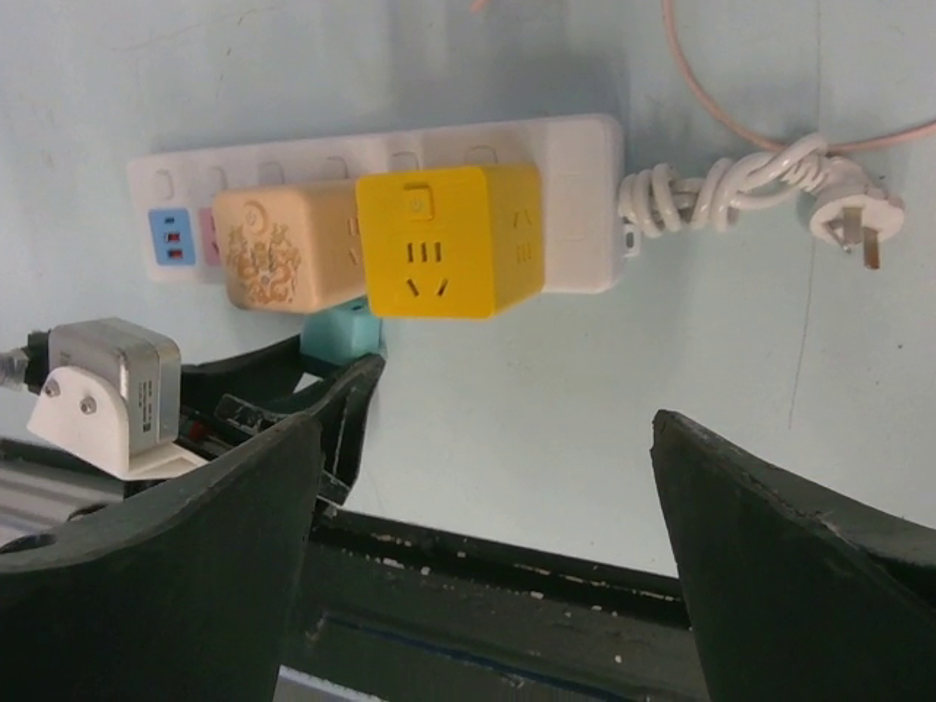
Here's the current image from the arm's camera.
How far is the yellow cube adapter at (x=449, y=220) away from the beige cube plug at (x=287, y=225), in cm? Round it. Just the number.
8
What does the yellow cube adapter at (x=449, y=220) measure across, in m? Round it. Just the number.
0.08
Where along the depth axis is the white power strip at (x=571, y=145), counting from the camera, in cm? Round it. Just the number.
27
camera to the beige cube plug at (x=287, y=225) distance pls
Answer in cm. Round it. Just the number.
27
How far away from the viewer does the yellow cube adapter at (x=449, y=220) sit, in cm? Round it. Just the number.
24
